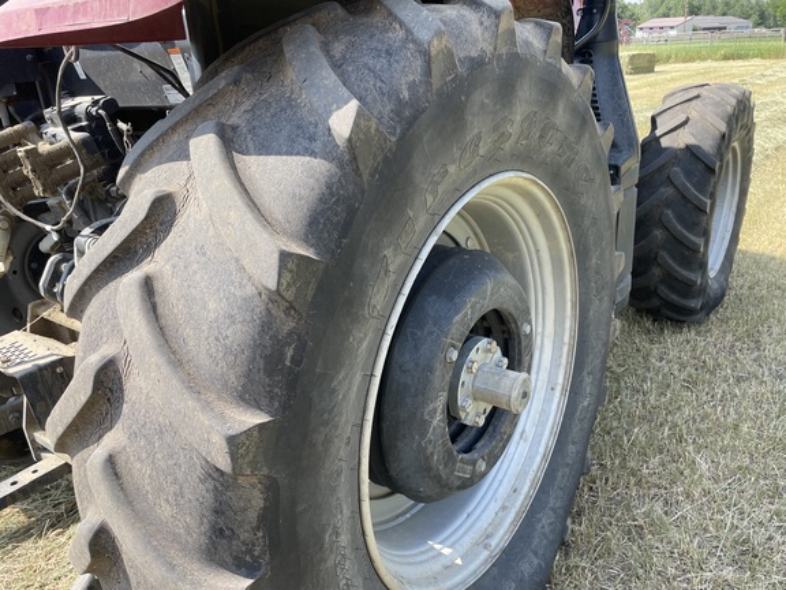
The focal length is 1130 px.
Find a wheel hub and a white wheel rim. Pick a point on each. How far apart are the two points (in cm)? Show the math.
Wheel hub: pixel (453, 378), depth ≈ 269.1 cm
White wheel rim: pixel (527, 455), depth ≈ 309.6 cm
Difference across the image ≈ 32.7 cm
Depth difference = 309.6 − 269.1 = 40.5 cm
Distance = √(difference across the image² + depth difference²) = √(32.7² + 40.5²) = 52.1 cm
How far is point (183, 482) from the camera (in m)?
2.236
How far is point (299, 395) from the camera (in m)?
2.243
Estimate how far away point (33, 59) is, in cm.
361.9
